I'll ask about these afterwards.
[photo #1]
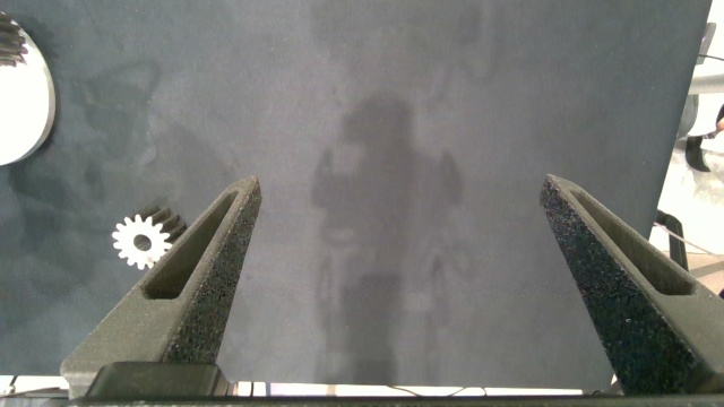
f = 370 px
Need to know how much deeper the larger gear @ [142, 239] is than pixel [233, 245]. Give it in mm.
222 mm

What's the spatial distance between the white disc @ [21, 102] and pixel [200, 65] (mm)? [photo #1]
153 mm

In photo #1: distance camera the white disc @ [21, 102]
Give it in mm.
304 mm

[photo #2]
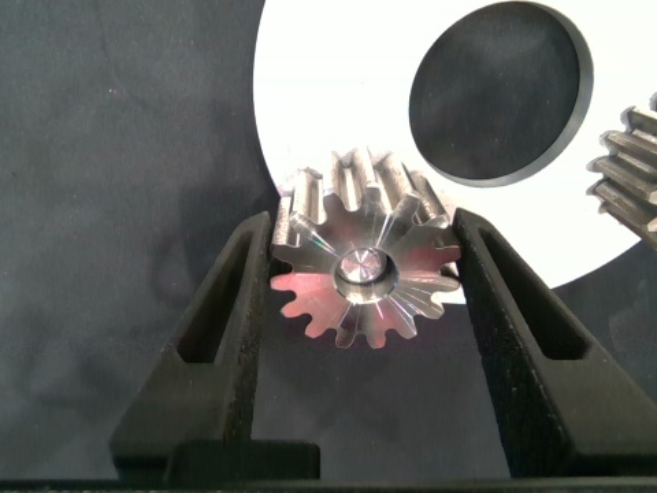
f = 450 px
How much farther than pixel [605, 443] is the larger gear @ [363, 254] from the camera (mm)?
54 mm

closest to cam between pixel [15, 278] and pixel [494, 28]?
pixel [494, 28]

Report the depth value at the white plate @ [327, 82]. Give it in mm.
122 mm

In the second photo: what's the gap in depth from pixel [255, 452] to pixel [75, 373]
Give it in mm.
124 mm

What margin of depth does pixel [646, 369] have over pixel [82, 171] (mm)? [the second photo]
38 mm

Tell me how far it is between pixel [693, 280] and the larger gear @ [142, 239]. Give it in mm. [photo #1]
365 mm

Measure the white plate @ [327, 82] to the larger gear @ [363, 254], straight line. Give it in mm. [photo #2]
48 mm

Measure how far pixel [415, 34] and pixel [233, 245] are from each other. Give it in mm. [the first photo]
259 mm

